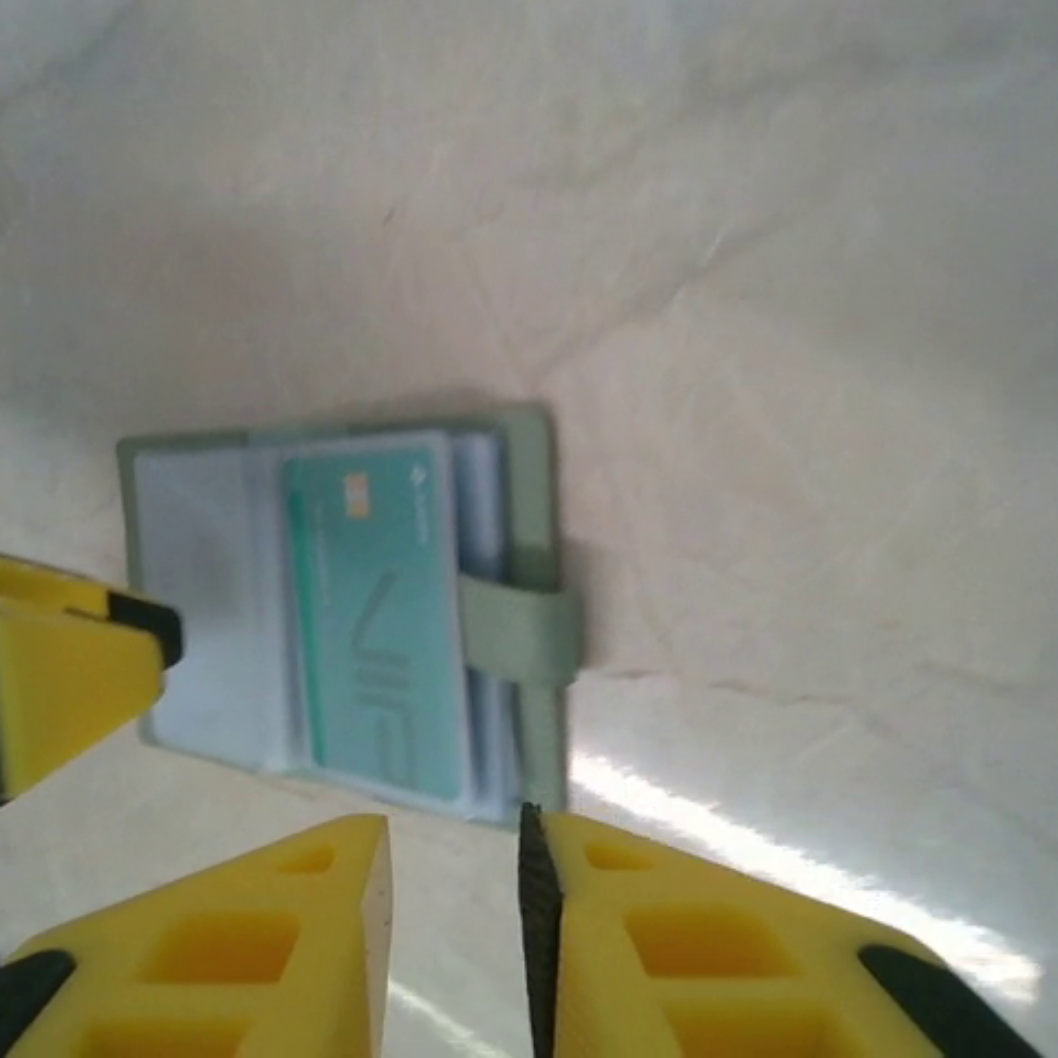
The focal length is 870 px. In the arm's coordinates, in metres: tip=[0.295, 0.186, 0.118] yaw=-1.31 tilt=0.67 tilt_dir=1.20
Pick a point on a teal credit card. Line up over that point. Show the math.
Teal credit card: at (371, 505)
Going straight down, the gripper lands at: (734, 660)
Error right in the image ≈ -0.086 m
Error up in the image ≈ 0.032 m
Image right, in the arm's axes = (cos(yaw), sin(yaw)) = (cos(-1.31), sin(-1.31)) = (0.258, -0.966)
Image up, in the arm's axes = (-sin(yaw), cos(yaw)) = (0.966, 0.258)
Move = error right * image right + error up * image up = -0.086 * (0.258, -0.966) + 0.032 * (0.966, 0.258) = (0.009, 0.091) m
New position = tip + move = (0.295, 0.186) + (0.009, 0.091) = (0.304, 0.277) m
Length of the move = sqrt(0.009^2 + 0.091^2) = 0.091 m
Lined up already (within 0.02 m)? 0.091 >= 0.02, so no
